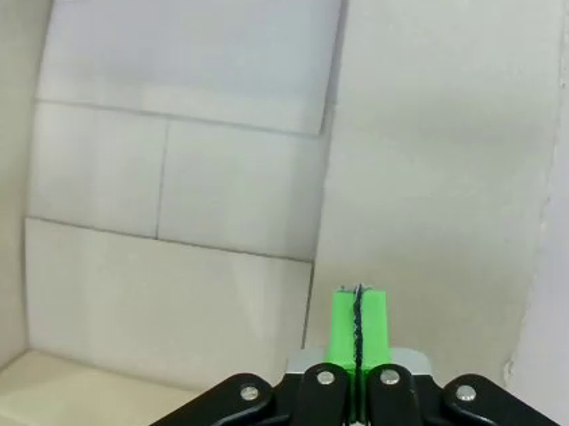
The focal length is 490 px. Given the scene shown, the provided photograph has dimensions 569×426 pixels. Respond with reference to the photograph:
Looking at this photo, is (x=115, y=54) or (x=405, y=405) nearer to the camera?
(x=405, y=405)

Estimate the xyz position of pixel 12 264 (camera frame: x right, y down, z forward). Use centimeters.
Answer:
(-23.0, 4.6, 36.8)

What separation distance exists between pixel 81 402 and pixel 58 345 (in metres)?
0.081

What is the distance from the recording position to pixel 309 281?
36.4 centimetres

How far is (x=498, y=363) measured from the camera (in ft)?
0.541

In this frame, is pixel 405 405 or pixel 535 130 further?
pixel 535 130

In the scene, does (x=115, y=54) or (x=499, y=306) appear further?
(x=115, y=54)

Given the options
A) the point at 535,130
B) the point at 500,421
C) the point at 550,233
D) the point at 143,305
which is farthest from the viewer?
the point at 143,305

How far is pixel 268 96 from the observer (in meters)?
0.349

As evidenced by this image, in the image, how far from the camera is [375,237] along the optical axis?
221 mm

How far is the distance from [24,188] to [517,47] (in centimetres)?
37.5

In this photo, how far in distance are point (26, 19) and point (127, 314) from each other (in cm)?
24.9

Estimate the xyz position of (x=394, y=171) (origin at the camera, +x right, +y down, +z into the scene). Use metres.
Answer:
(0.048, -0.018, 0.210)

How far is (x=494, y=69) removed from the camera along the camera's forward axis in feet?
0.537

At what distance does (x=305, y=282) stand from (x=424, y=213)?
0.181m

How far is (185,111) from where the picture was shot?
0.356m

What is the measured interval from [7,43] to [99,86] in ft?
0.273

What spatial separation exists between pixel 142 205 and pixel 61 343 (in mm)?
151

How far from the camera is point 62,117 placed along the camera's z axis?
367 millimetres

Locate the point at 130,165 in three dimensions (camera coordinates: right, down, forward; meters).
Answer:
(-0.120, -0.036, 0.366)

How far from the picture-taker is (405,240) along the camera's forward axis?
205 mm

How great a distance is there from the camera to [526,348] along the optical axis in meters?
0.356

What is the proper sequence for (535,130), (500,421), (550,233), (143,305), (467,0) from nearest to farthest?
(500,421) → (535,130) → (467,0) → (550,233) → (143,305)
